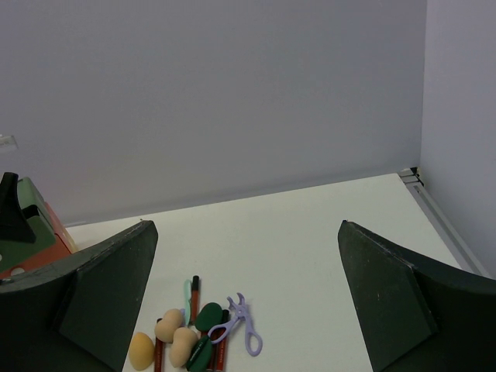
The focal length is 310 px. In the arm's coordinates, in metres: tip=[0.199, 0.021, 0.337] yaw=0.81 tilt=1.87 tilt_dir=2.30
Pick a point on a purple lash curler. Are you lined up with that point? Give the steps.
Purple lash curler: at (242, 314)
Where the gripper would land, going straight down: below the image
Error right in the image ≈ -0.094 m
Error up in the image ≈ 0.195 m
Image right, in the arm's axes = (cos(yaw), sin(yaw)) = (cos(0.81), sin(0.81)) = (0.689, 0.724)
Image up, in the arm's axes = (-sin(yaw), cos(yaw)) = (-0.724, 0.689)
Move = error right · image right + error up · image up = -0.094 · (0.689, 0.724) + 0.195 · (-0.724, 0.689) = (-0.206, 0.066) m
New position = tip + move = (0.199, 0.021) + (-0.206, 0.066) = (-0.007, 0.087) m
Distance to move = √((-0.206)² + 0.066²) = 0.216 m
Lined up (within 0.02 m)? 0.216 ≥ 0.02, so no
